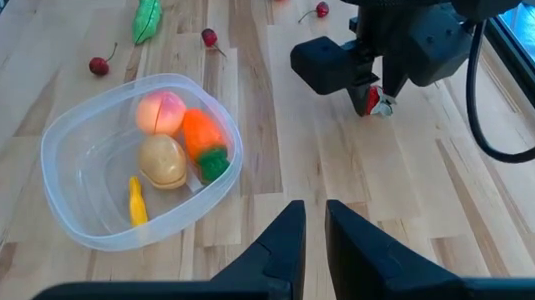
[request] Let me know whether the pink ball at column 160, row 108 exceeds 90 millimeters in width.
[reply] no
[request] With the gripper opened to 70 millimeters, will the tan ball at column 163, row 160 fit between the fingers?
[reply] yes
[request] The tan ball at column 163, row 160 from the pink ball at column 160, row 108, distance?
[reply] The distance is about 57 millimeters.
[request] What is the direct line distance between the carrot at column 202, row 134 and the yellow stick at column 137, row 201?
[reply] Approximately 90 millimeters.
